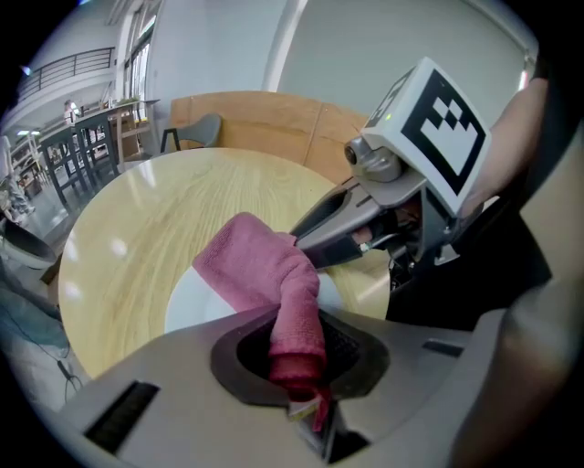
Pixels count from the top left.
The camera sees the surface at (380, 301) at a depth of 14 cm.
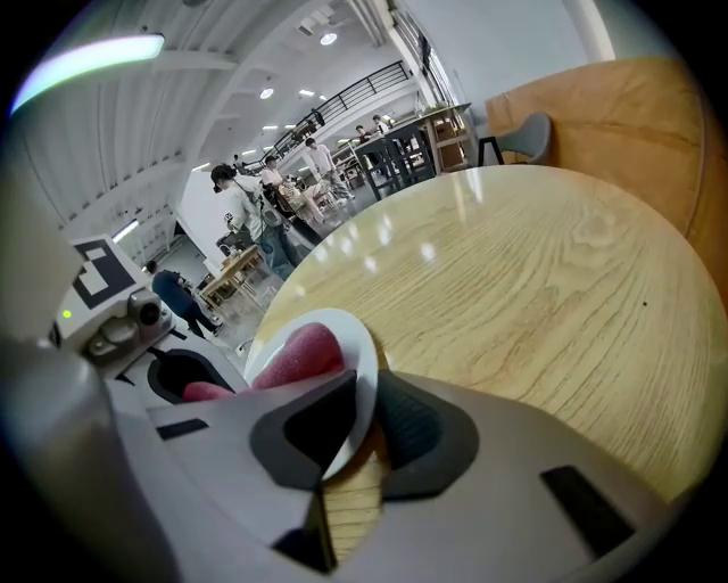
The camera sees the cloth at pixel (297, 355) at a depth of 12 cm.
